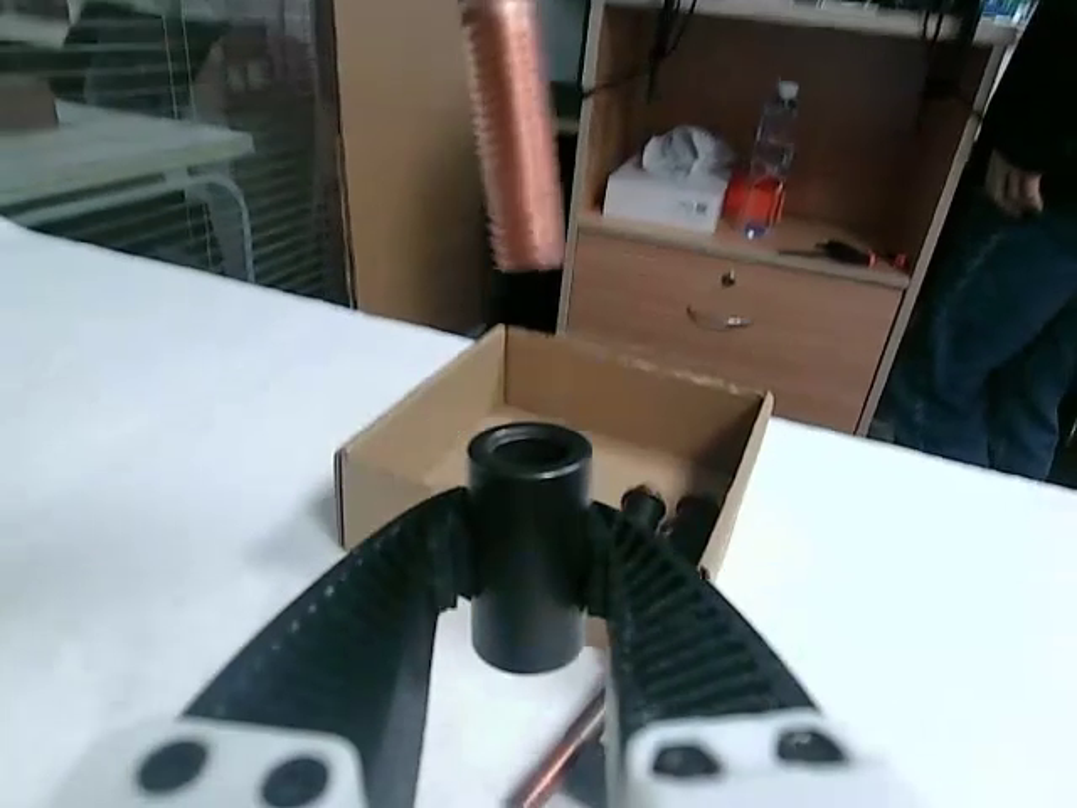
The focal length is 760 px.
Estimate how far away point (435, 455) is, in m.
0.38
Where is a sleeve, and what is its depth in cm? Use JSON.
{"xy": [530, 504], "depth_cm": 12.1}
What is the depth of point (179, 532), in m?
0.32
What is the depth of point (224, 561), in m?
0.31
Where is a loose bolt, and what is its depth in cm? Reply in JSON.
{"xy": [566, 758], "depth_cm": 23.6}
